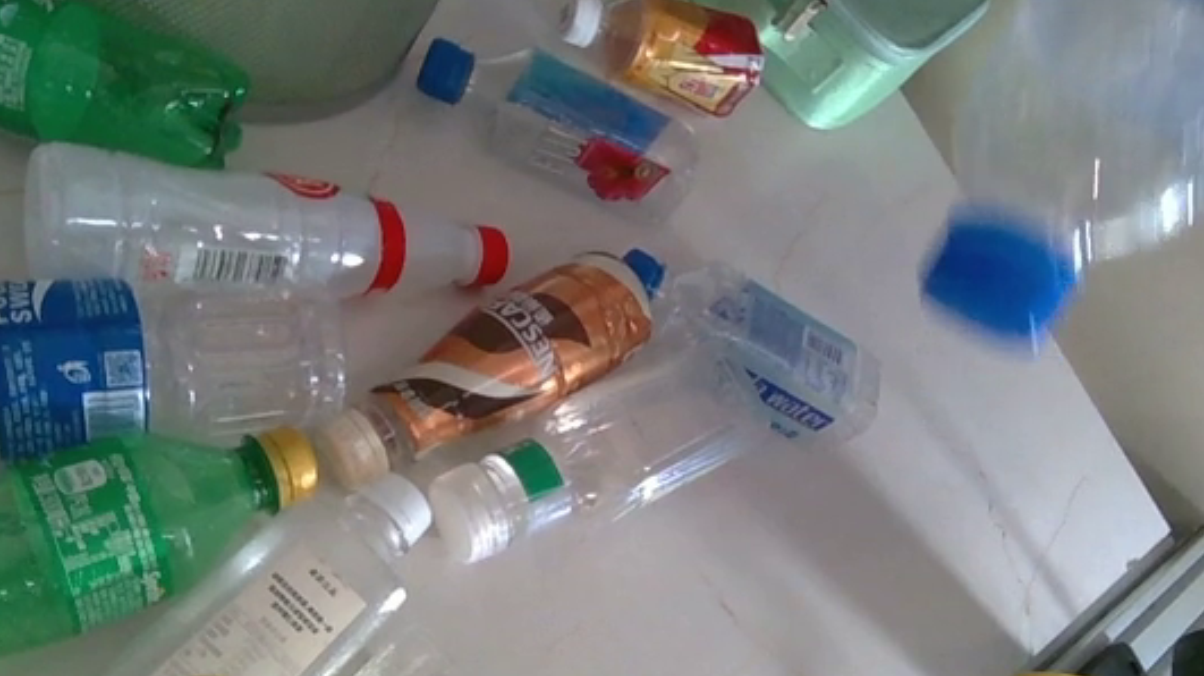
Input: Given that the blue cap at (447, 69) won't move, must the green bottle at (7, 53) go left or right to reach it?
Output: Right
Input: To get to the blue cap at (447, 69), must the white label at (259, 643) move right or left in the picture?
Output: Right
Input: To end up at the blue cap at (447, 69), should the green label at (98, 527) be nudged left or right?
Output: Right
